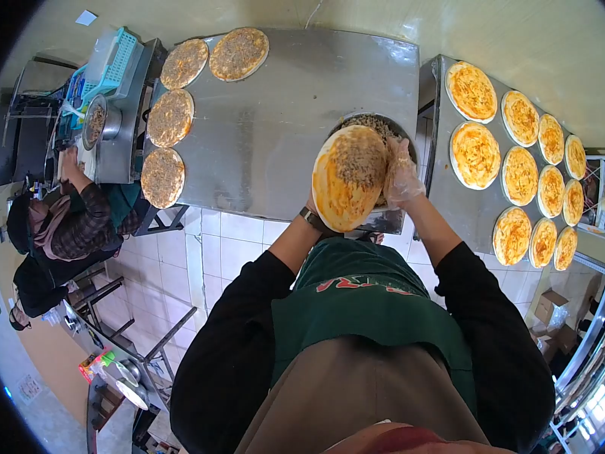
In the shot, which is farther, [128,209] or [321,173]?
[128,209]

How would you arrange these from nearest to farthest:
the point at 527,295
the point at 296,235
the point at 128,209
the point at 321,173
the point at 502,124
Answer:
the point at 321,173 < the point at 296,235 < the point at 502,124 < the point at 128,209 < the point at 527,295

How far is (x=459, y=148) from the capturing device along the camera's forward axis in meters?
0.495

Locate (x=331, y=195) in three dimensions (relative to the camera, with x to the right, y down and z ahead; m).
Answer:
(0.048, -0.053, 0.390)

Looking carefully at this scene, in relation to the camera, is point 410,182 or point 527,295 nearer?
point 410,182

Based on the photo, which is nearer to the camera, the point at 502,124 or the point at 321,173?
the point at 321,173

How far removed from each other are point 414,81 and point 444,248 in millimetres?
485

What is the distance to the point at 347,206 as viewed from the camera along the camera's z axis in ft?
1.376

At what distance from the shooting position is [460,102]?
1.540ft

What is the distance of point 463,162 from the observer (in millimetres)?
501

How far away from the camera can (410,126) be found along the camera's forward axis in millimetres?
532

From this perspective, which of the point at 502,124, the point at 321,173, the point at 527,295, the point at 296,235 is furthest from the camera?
the point at 527,295

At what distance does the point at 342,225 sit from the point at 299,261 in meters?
0.104

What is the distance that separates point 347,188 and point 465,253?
25.0 cm

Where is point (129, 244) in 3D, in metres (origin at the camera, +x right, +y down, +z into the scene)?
(-1.531, 0.154, 1.614)

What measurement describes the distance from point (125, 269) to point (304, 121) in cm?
213.2

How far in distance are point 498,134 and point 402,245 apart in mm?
885

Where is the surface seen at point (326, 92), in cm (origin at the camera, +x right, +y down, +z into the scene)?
(5.8, -36.8, 55.9)

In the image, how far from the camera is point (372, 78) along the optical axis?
527 mm

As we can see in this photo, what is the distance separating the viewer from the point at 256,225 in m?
1.290

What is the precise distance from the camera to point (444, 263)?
0.359 metres

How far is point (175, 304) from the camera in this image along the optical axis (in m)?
1.690

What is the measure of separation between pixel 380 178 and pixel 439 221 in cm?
15.6
